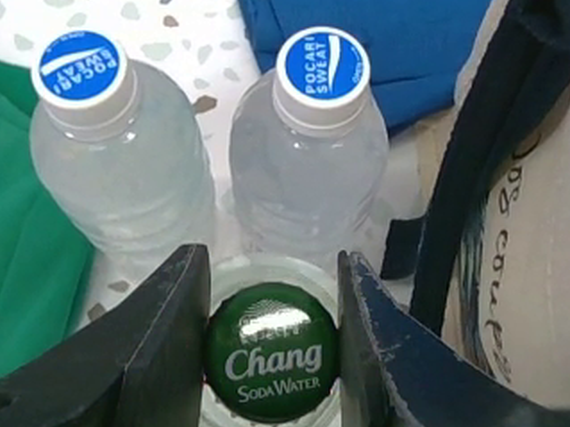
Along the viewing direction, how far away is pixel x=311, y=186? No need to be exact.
255 mm
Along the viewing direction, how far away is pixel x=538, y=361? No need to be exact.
183 mm
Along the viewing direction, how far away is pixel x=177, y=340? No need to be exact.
106 mm
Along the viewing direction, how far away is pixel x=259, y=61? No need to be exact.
434 mm
